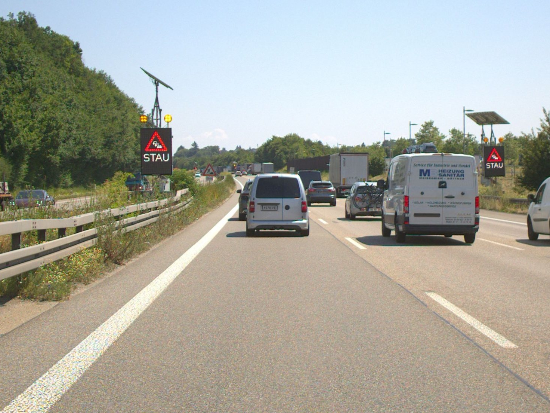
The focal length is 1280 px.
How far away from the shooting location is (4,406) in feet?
28.9

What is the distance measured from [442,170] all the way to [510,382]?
2127 centimetres

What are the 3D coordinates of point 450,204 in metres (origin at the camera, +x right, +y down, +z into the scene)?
(4.24, -0.05, 30.84)

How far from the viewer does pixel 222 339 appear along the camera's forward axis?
12.4 meters

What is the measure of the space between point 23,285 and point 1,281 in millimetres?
2185

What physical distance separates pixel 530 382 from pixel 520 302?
266 inches

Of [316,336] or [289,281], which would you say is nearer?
[316,336]

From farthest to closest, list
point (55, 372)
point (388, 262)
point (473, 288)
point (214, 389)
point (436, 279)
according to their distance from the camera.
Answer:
point (388, 262), point (436, 279), point (473, 288), point (55, 372), point (214, 389)

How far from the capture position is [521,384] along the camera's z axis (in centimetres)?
975

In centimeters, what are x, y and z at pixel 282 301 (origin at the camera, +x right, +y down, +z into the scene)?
(10, 120, 1631)

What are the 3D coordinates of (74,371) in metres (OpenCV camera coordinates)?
(-1.61, 1.32, 10.33)

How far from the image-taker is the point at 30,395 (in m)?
9.18

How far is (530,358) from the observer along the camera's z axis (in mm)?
11214

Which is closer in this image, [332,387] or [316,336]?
[332,387]

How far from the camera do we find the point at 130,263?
23171 millimetres

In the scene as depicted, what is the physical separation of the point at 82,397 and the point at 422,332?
189 inches

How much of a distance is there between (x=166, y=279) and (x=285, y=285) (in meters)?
2.02

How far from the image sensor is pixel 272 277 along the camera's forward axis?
20.3m

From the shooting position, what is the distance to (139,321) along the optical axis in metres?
14.0

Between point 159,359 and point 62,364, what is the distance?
0.87 metres

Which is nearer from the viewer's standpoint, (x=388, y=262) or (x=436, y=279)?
(x=436, y=279)

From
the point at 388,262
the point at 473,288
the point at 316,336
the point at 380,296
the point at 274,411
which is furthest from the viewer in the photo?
the point at 388,262

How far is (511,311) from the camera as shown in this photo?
50.3 ft
